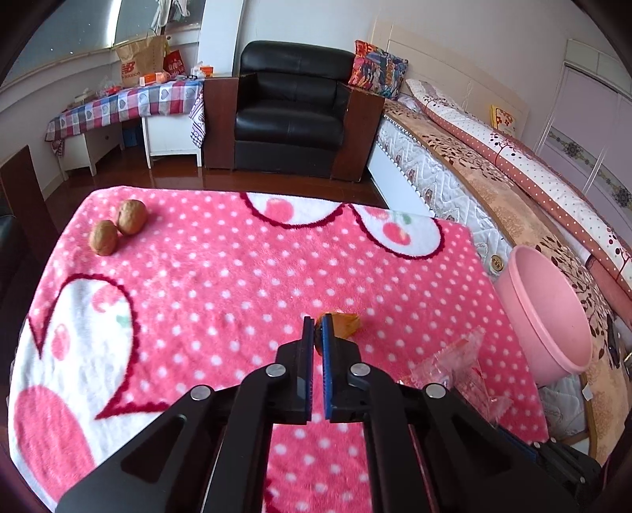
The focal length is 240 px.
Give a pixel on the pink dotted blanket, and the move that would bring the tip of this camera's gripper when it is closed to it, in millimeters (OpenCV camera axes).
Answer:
(221, 284), offset (-76, -15, 53)

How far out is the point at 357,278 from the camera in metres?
0.216

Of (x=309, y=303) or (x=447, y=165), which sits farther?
(x=447, y=165)

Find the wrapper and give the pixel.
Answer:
[454,364]

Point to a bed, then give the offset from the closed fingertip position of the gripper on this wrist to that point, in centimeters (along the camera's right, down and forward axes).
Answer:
(474,157), offset (56.0, -40.0, 54.8)

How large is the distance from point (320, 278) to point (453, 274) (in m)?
0.154

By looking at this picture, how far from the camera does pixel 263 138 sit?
1091mm

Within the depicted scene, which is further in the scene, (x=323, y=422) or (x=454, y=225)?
(x=454, y=225)

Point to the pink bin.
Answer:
(544, 311)

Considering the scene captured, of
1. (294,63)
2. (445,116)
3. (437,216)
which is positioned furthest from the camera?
(294,63)

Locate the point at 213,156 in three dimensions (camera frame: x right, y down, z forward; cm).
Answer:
(-56.2, -56.1, 115.1)

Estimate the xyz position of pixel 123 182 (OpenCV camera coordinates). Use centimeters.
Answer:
(-115.0, -45.8, 104.6)

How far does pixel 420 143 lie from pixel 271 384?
951 mm

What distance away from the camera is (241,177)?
3.989ft

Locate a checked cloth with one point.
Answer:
(130, 103)

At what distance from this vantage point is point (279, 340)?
0.164m

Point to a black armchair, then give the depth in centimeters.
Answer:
[292, 106], 117.2 centimeters

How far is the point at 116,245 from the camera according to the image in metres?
0.183

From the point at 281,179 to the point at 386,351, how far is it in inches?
47.91

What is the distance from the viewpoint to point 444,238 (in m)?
0.277

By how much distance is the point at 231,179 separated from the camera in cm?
119.0

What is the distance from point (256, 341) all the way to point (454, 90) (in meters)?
2.161

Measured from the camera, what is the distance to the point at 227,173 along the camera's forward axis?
48.29 inches
